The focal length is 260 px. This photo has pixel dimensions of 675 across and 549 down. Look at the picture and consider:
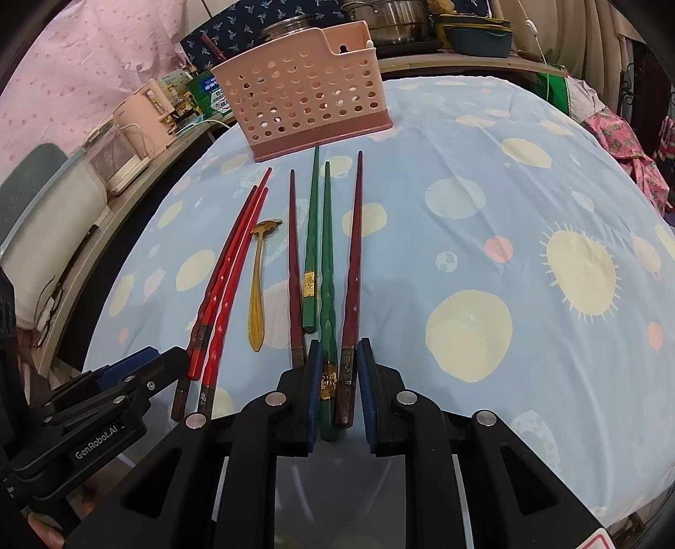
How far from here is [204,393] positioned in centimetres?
13.5

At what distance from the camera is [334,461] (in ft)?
0.327

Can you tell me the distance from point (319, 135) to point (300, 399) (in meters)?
0.293

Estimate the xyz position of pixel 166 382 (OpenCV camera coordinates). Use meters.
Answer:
(-0.105, 0.060, 0.125)

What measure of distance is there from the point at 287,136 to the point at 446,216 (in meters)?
0.223

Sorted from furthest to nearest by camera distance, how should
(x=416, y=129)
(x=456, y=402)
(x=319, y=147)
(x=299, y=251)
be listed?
(x=319, y=147) > (x=416, y=129) > (x=299, y=251) > (x=456, y=402)

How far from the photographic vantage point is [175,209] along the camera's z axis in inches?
12.42

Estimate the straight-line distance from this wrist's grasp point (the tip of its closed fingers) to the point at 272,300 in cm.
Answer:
6.2

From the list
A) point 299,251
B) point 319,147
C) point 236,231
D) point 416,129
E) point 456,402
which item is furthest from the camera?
point 319,147

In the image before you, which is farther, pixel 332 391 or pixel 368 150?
pixel 368 150

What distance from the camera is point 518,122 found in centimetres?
21.7

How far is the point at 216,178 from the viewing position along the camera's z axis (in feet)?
1.056

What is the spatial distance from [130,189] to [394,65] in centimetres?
70.6

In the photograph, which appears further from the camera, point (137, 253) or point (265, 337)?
point (137, 253)

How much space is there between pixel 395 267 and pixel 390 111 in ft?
0.889

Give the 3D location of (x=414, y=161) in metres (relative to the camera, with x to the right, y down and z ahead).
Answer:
(0.066, -0.108, 0.208)

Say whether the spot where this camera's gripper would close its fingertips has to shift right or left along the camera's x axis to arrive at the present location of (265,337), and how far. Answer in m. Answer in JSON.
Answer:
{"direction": "left", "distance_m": 0.045}

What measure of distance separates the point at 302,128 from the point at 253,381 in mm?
274

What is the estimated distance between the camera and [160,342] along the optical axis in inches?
6.89

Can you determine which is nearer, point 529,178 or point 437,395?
point 437,395

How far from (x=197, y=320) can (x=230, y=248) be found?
2.68 inches

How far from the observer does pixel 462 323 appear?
0.395 ft

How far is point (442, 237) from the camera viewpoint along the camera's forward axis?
0.502ft

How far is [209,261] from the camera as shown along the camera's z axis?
21.2cm

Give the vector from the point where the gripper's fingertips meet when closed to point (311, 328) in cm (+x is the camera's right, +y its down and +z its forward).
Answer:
(-1.6, -1.2, 1.1)

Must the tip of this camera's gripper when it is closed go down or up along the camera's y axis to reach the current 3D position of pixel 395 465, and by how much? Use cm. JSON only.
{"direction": "down", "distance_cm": 4.2}

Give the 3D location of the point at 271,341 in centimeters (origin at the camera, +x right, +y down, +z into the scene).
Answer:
(-3.9, 3.3, 14.7)
